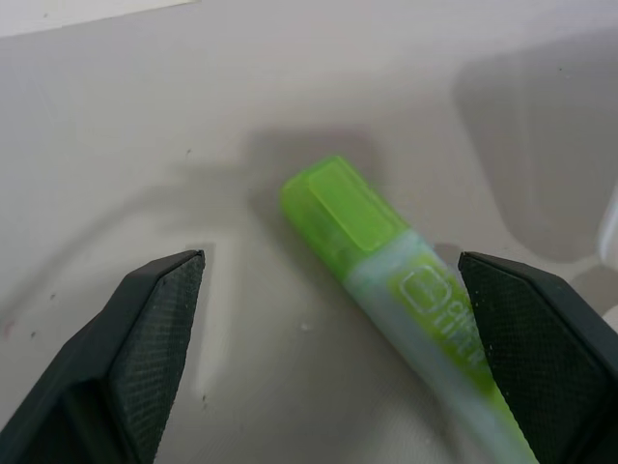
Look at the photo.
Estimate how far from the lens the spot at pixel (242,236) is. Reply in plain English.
Looking through the camera, the spot at pixel (242,236) is about 115 mm away.
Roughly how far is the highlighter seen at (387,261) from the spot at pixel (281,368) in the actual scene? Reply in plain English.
Between the highlighter seen at (387,261) and the spot at pixel (281,368), the distance is 39 mm.
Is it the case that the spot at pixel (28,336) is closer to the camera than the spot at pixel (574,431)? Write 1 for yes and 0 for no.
0
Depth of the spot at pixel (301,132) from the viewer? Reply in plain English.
Relative to the camera, the spot at pixel (301,132) sits at a depth of 137 mm.
